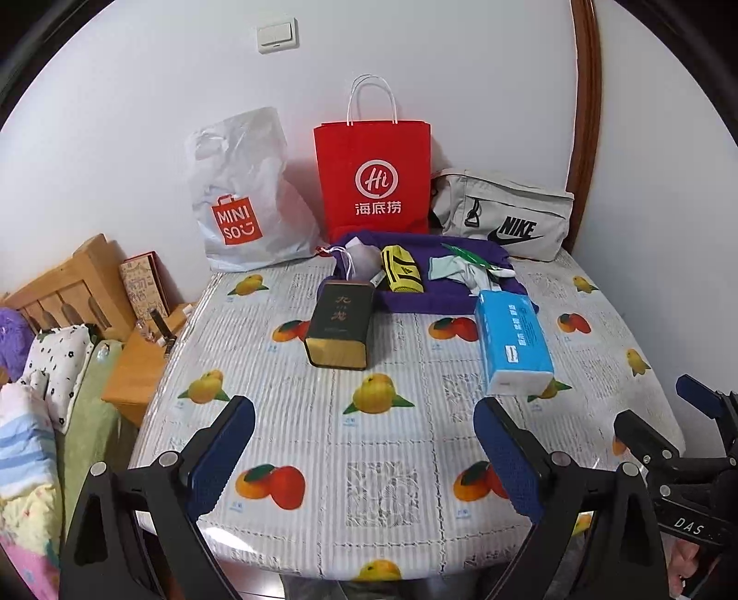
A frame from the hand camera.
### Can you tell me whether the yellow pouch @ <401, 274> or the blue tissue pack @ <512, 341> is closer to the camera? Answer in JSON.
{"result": "blue tissue pack"}

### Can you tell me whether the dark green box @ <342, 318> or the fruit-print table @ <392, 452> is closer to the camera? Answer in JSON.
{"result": "fruit-print table"}

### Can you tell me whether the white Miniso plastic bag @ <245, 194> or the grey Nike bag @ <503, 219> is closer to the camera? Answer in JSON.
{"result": "white Miniso plastic bag"}

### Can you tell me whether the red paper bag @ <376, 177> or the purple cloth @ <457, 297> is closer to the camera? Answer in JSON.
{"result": "purple cloth"}

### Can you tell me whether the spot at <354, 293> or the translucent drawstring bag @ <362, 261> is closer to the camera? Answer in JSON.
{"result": "spot at <354, 293>"}

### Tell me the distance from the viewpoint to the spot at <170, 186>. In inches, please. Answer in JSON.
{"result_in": 22.1}

